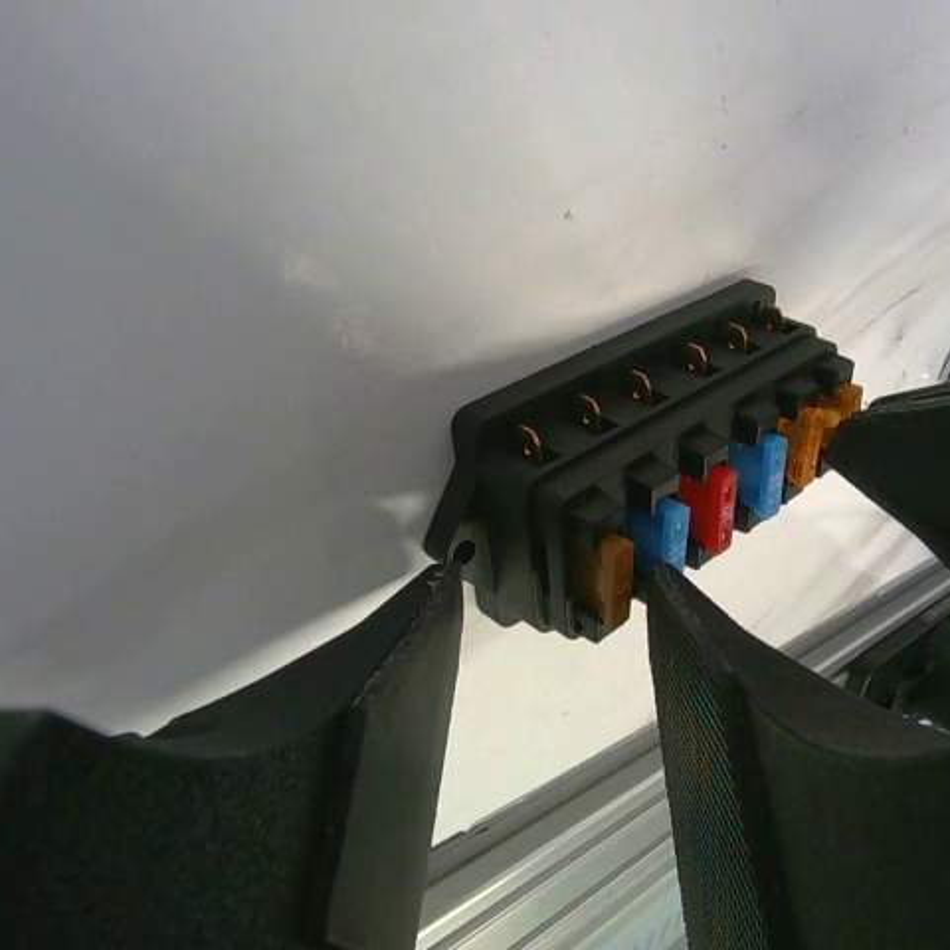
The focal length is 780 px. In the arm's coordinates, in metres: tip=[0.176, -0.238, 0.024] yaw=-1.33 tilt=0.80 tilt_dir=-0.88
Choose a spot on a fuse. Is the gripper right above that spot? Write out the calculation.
Fuse: pixel (709, 495)
Spot straight below the gripper: (521, 571)
Offset right in the picture ≈ 0.037 m
Offset up in the picture ≈ 0.008 m
Picture right, in the arm's axes = (cos(yaw), sin(yaw)) = (cos(-1.33), sin(-1.33)) = (0.238, -0.971)
Picture up, in the arm's axes = (-sin(yaw), cos(yaw)) = (0.971, 0.238)
Move = offset right · picture right + offset up · picture up = 0.037 · (0.238, -0.971) + 0.008 · (0.971, 0.238) = (0.017, -0.034) m
Target = tip + move = (0.176, -0.238) + (0.017, -0.034) = (0.193, -0.272) m
Distance to move = √(0.017² + (-0.034)²) = 0.038 m
Lined up (within 0.02 m)? 0.038 ≥ 0.02, so no
